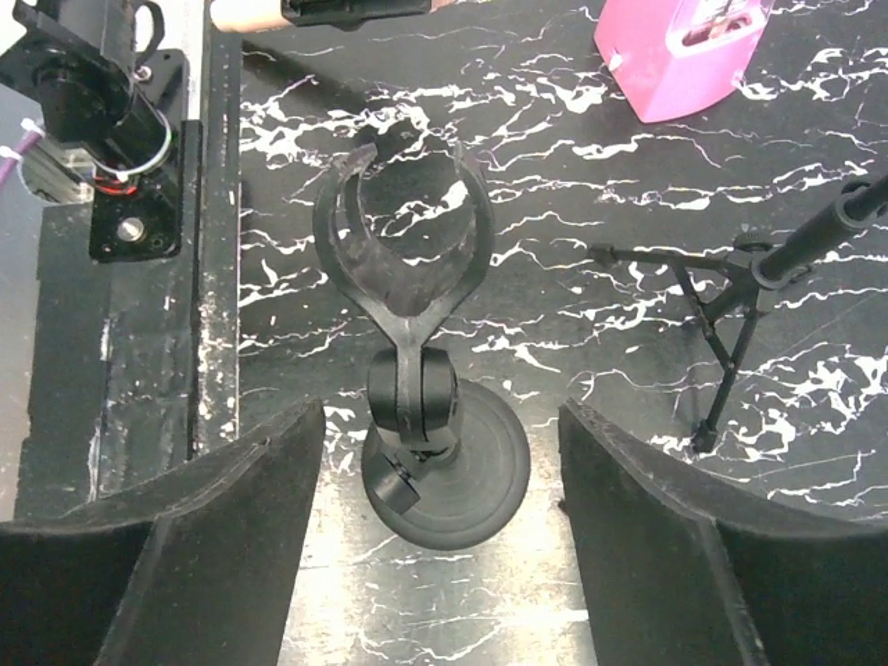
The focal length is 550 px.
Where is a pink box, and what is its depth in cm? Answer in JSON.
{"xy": [676, 54], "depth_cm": 39.2}
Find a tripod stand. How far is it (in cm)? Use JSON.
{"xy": [759, 269], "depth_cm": 31.0}
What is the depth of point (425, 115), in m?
0.457
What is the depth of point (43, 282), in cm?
42.3
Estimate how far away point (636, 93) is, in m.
0.441
